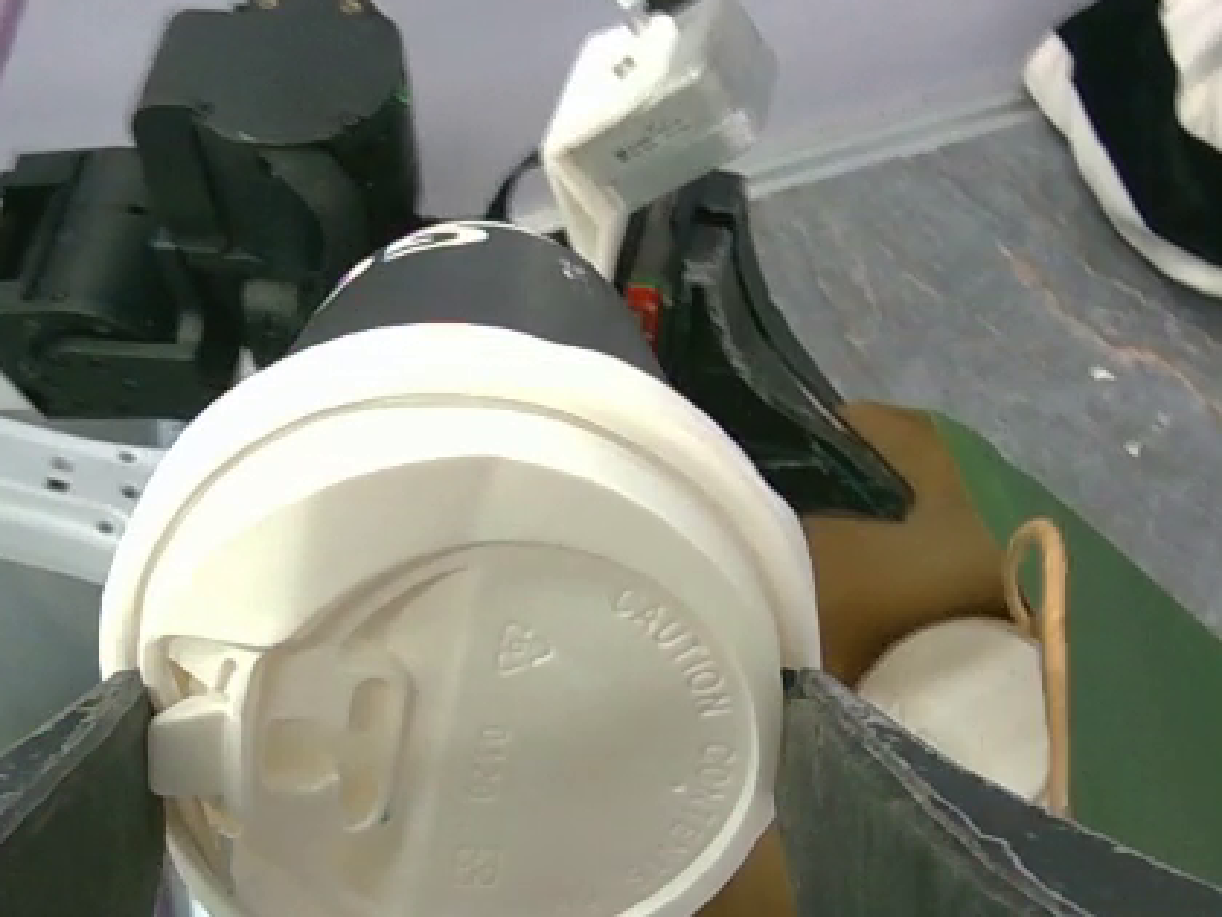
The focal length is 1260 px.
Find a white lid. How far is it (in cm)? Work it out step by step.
Location: (455, 609)
Edge pixels: (106, 613), (780, 684)
Size in pixels = √((780 − 106)² + (684 − 613)²) = 678 px
Physical size ≈ 7.5 cm
Distance = focal length × physical size ÷ size in pixels = 1260 × 7.5 ÷ 678 = 13.9 cm
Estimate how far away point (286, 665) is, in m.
0.14
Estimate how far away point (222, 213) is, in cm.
33.7
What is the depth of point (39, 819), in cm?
9.7
